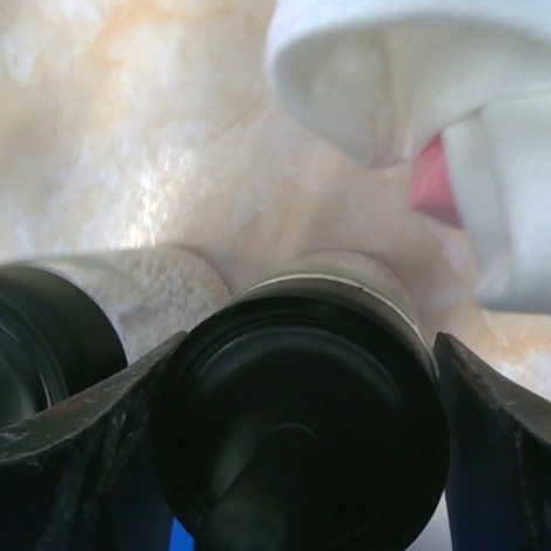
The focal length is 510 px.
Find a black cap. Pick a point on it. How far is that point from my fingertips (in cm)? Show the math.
Where the fingertips would meet: at (314, 342), depth ~ 14.9 cm
Black cap: at (297, 421), depth ~ 10.0 cm
Forward = object depth - fingertip depth = 10.0 - 14.9 = -4.9 cm
Right of the fingertips ~ -0.2 cm
Down from the fingertips ~ 0.9 cm
Straight-line distance = sqrt(forward**2 + right**2 + down**2) = sqrt((-4.9)**2 + (-0.2)**2 + 0.9**2) = 5.0 cm
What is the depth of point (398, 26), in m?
0.080
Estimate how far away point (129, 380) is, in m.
0.102
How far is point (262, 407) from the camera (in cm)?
10.2
